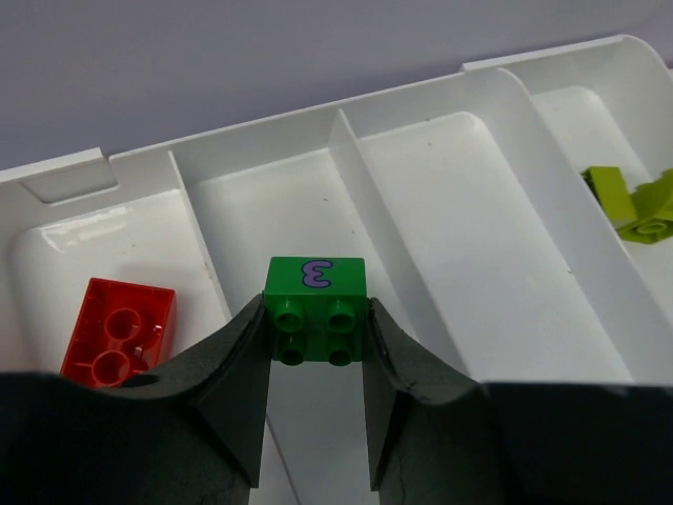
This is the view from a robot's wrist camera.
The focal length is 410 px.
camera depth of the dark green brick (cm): 13
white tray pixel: (347, 126)
